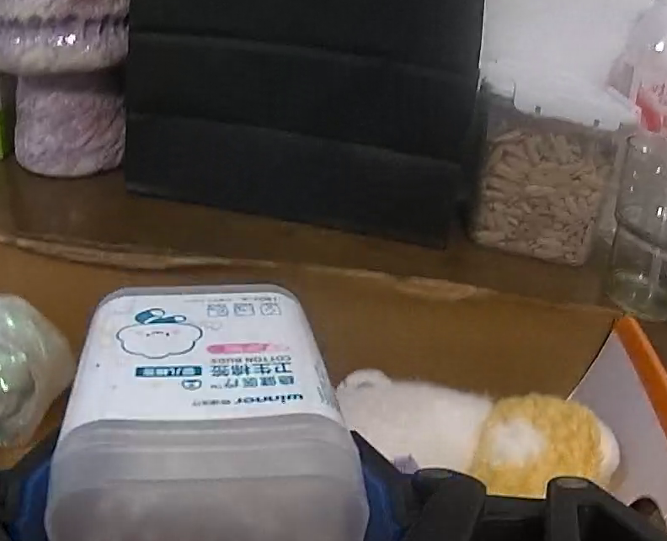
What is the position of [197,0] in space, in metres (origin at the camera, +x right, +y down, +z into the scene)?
(-0.091, -0.196, 0.414)

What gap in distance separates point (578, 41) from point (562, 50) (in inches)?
0.67

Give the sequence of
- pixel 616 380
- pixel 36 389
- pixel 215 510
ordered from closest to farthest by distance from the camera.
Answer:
1. pixel 215 510
2. pixel 36 389
3. pixel 616 380

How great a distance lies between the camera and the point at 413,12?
1.277 ft

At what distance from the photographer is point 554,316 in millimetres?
257

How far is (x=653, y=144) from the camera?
1.361ft

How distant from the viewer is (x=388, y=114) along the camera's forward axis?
0.423m

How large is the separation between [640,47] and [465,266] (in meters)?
0.236

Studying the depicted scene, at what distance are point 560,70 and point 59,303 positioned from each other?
0.434m

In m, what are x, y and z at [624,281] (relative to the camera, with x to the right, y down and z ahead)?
(0.213, 0.006, 0.420)

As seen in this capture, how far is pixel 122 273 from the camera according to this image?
0.858ft

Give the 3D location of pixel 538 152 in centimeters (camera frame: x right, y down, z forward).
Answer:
(14.6, -8.2, 42.0)

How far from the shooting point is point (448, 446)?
8.08 inches

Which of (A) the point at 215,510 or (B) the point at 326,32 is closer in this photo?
(A) the point at 215,510

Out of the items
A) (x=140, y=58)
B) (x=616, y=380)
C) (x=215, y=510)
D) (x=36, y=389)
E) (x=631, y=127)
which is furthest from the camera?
(x=140, y=58)

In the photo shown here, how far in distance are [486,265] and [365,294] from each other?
0.694 feet

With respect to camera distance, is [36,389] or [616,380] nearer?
[36,389]

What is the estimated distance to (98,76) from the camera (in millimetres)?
468

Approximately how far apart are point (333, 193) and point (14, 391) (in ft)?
0.944

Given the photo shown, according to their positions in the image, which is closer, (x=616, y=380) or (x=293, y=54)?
(x=616, y=380)

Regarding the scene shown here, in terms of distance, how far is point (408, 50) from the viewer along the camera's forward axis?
402 millimetres

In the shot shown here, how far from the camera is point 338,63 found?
1.365ft

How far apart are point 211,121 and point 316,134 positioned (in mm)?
79
